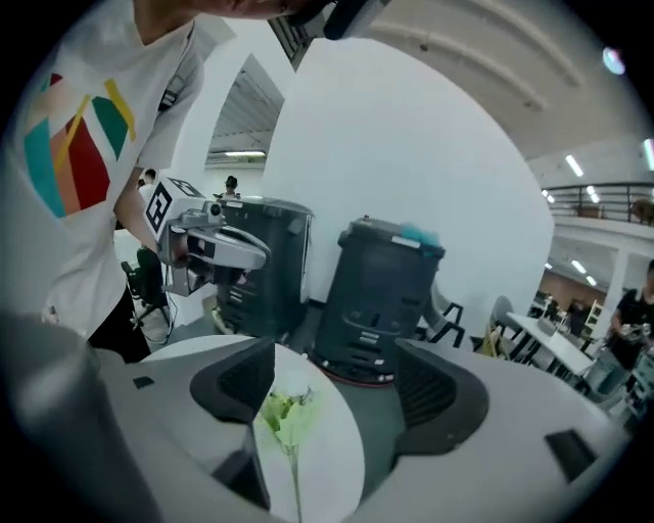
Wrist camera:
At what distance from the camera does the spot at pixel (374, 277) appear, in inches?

29.8 in.

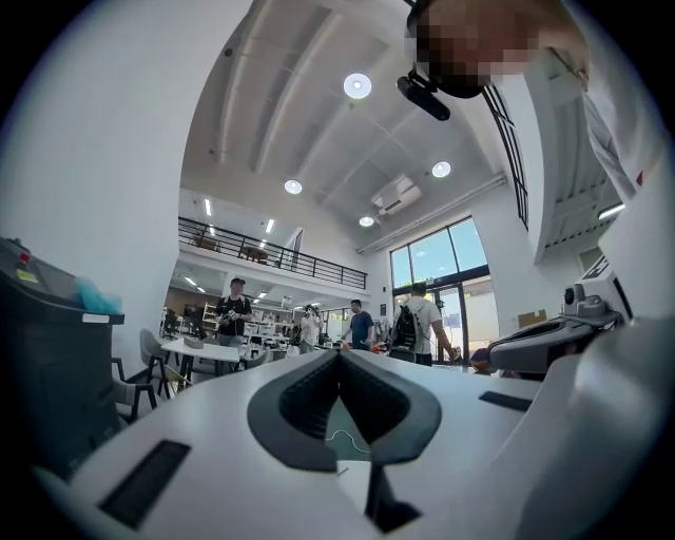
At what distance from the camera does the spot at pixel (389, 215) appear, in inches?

234.9 in.

